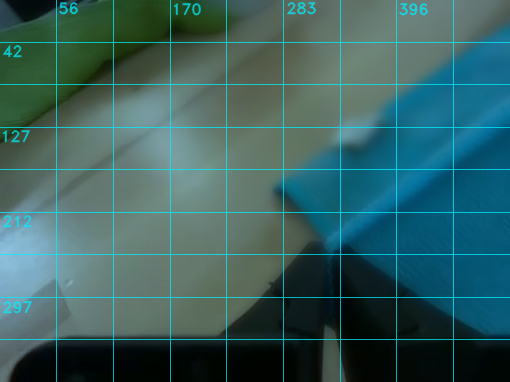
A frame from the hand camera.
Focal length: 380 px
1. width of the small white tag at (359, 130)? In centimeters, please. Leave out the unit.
2.3
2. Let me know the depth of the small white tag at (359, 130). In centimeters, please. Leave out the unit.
17.2
